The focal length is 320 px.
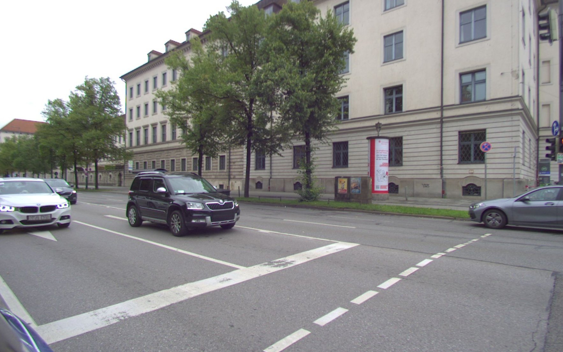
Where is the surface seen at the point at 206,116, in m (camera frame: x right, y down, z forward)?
(-5.99, -4.64, 25.48)

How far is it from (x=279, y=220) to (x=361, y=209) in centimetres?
578

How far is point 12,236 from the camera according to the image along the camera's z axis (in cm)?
838

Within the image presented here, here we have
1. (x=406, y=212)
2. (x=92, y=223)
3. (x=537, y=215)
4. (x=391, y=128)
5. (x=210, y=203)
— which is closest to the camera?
(x=210, y=203)

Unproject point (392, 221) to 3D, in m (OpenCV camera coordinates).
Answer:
(4.45, 1.76, 12.71)

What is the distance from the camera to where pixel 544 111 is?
31.0 meters

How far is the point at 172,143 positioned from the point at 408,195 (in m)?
35.6

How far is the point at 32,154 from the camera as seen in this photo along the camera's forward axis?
67.1 meters

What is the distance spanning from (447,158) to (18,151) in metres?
90.1

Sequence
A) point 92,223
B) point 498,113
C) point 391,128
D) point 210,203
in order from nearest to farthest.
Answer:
point 210,203
point 92,223
point 498,113
point 391,128

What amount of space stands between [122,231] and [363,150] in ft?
70.7

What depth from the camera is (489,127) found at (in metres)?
21.0

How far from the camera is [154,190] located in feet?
29.5

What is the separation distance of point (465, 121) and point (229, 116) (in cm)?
1668

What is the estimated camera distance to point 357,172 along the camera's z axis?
2732 centimetres

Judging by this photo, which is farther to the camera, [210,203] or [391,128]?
[391,128]

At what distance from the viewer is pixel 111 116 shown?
4360 cm

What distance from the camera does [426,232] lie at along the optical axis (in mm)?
9523

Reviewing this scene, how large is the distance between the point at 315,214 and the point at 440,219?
5.45m

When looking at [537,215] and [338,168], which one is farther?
[338,168]

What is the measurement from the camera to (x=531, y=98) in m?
26.4

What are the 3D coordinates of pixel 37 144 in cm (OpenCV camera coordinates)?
(-4388, -553, 5709)

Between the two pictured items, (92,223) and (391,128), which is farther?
(391,128)
